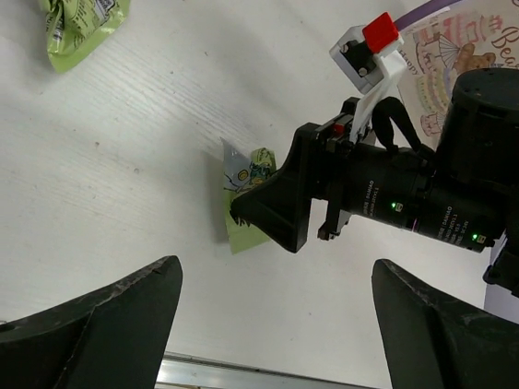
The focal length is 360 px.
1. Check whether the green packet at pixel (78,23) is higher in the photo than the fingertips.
yes
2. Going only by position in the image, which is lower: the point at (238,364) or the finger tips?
the point at (238,364)
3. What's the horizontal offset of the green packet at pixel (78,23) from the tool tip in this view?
left: 134 mm
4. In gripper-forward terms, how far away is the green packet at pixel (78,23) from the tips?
169 mm
